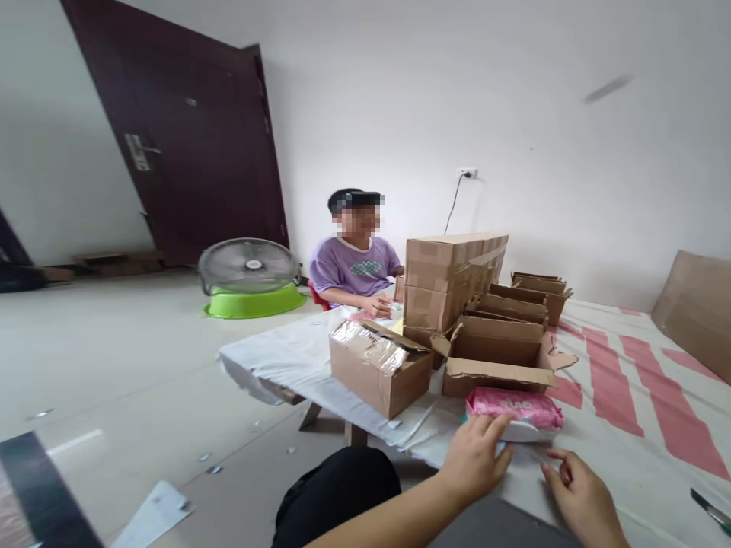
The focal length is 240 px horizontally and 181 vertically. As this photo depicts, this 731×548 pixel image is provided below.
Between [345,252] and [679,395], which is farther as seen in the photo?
[345,252]

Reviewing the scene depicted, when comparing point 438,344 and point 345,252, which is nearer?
point 438,344

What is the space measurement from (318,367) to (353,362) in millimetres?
180

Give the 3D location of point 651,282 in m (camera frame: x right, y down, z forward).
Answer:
(1.532, 0.054, 0.856)

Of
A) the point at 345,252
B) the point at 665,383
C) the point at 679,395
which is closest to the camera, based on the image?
the point at 679,395

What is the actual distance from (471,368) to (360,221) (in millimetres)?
966

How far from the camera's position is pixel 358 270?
127.2 cm

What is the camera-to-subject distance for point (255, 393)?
88.4 cm

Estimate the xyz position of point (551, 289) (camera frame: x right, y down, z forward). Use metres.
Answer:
(0.722, 0.082, 0.773)

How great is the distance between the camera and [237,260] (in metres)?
2.14

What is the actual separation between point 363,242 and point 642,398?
1.23 metres

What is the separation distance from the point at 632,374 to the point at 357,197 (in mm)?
1315

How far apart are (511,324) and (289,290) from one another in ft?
6.69

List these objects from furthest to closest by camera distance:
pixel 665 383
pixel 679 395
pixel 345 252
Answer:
pixel 345 252 > pixel 665 383 > pixel 679 395

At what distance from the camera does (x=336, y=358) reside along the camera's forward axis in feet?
1.98

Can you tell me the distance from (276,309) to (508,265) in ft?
6.27

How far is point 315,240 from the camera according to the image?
2461 millimetres

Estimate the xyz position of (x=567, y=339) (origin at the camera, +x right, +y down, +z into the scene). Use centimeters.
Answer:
(68.0, 30.5, 64.5)

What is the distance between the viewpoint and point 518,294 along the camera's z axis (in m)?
0.75

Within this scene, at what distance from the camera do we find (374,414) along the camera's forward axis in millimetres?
495

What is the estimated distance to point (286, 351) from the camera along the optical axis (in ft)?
2.58

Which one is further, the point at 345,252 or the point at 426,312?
the point at 345,252

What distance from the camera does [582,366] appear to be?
506 millimetres
